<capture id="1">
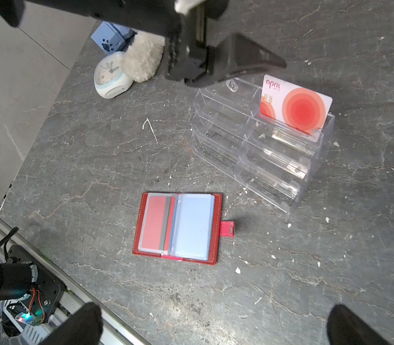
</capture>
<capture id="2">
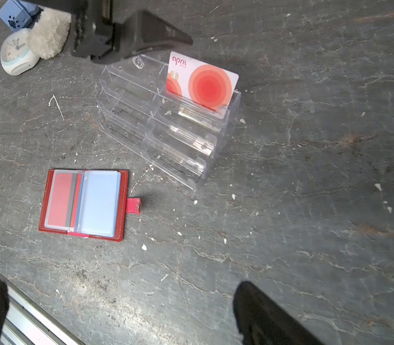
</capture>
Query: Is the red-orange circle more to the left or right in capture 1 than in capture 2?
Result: Right
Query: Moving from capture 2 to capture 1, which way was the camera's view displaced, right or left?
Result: Left
